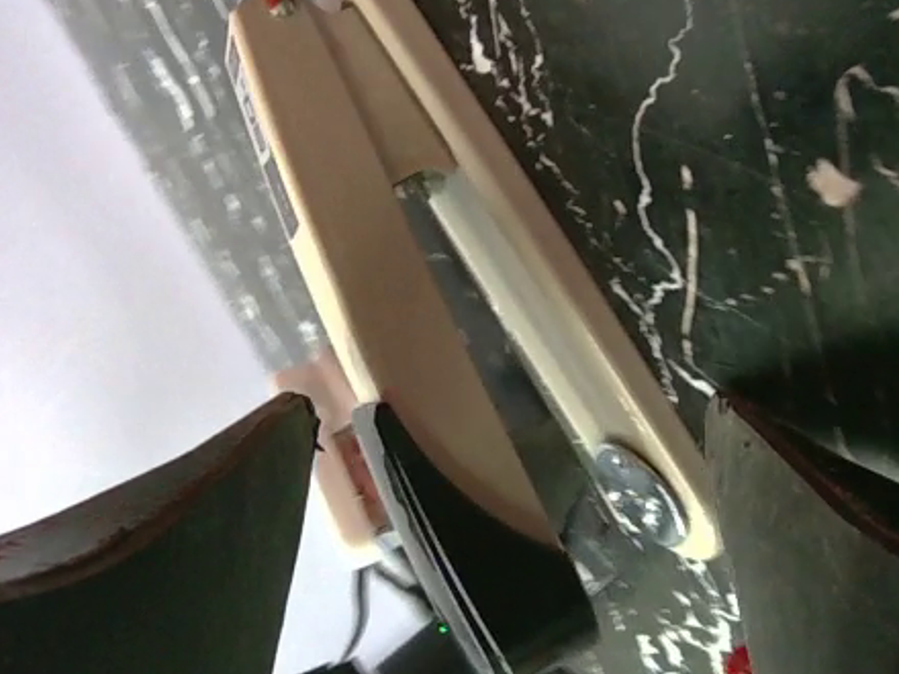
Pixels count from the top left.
Query: left/right distance from the fingertips to the stapler at [366, 125]
(in cm) Reply in plain English.
Result: 2.9 centimeters to the left or so.
Query: Robot, how far forward along the gripper's pointing direction is the stapler at [366, 125] from your fingertips, in cm? Reply in plain English.
Result: 5.1 centimeters more.
